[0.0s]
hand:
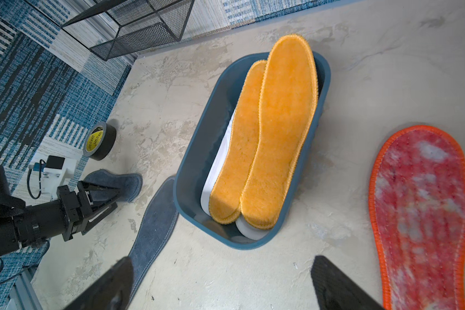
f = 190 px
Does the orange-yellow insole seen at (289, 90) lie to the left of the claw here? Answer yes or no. No.
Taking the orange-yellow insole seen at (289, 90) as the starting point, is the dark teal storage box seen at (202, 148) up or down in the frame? down
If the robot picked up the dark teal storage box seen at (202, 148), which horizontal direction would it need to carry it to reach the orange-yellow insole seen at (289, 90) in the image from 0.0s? right
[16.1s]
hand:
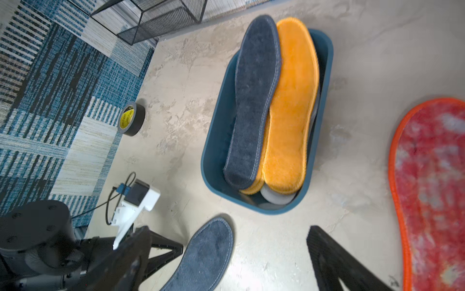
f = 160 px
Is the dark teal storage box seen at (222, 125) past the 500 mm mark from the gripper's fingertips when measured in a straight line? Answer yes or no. No.
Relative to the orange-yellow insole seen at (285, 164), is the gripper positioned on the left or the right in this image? left
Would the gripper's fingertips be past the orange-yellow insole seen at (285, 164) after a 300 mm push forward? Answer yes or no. Yes.
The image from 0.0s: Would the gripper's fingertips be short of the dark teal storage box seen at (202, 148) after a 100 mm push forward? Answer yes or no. Yes.
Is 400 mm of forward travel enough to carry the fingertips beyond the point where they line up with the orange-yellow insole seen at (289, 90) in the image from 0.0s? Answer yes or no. Yes.
